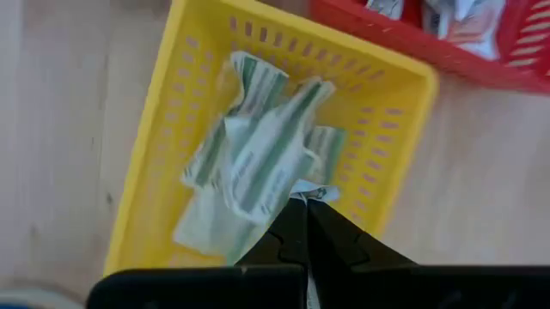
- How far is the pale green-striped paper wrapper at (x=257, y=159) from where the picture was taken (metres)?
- 0.14 metres
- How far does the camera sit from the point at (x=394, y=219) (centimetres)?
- 19 centimetres
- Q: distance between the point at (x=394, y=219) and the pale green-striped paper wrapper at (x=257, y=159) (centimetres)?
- 11 centimetres
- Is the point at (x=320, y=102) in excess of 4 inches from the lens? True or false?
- true
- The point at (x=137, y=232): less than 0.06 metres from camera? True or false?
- false
